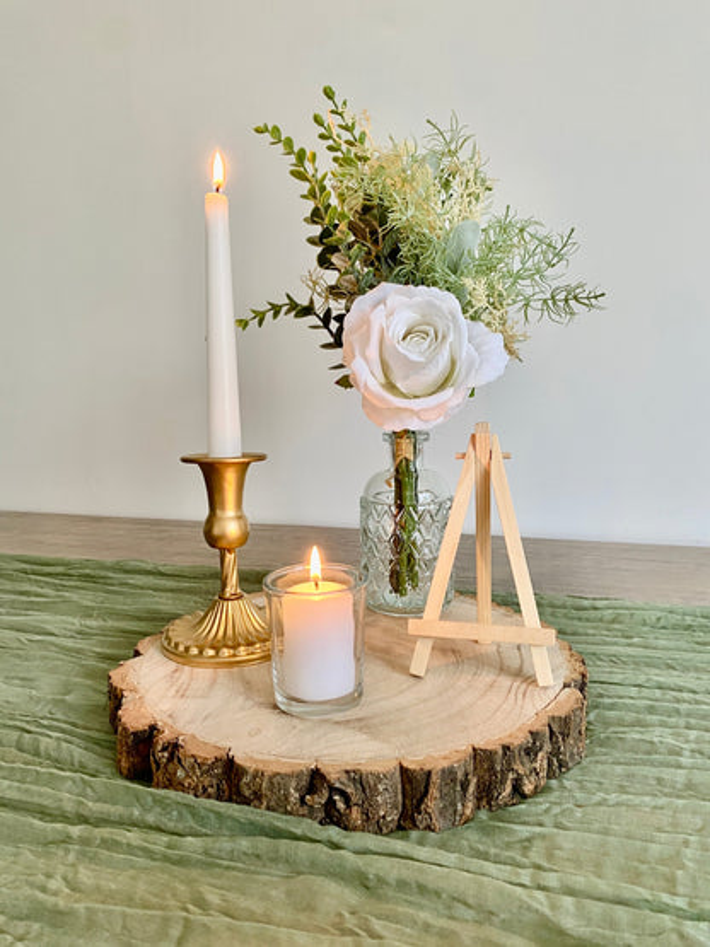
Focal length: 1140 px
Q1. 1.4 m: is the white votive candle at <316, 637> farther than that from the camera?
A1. No

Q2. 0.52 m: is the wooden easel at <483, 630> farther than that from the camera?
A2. Yes

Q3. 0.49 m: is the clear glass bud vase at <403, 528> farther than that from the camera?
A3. Yes

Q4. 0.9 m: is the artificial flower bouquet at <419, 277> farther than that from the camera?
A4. No

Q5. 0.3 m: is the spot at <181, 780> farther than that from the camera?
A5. Yes

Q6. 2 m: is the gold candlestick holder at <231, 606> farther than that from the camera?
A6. No

